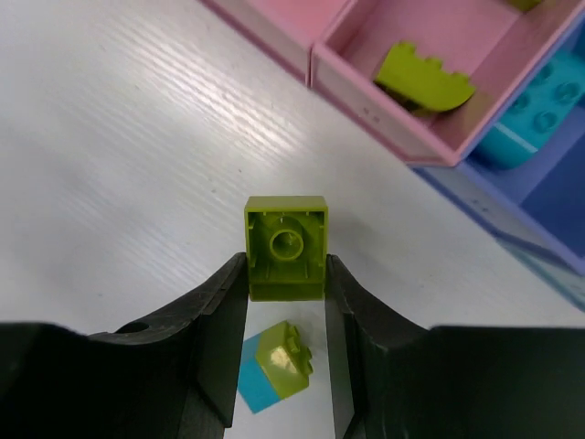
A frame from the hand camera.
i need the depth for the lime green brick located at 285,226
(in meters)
Maybe 0.14 m.
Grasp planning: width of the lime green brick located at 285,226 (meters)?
About 0.03 m, judging by the image.
